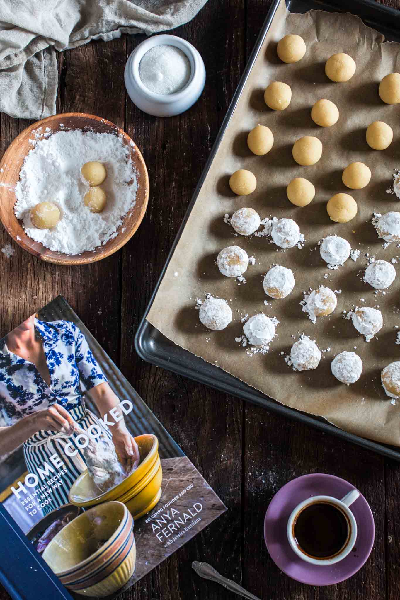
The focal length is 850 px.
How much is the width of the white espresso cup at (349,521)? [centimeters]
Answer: ~7.0 cm
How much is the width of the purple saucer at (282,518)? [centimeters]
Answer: ~11.4 cm
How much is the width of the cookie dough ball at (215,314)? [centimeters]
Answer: ~3.4 cm
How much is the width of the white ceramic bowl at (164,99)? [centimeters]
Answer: ~8.5 cm
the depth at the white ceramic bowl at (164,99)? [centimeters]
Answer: ~89.1 cm
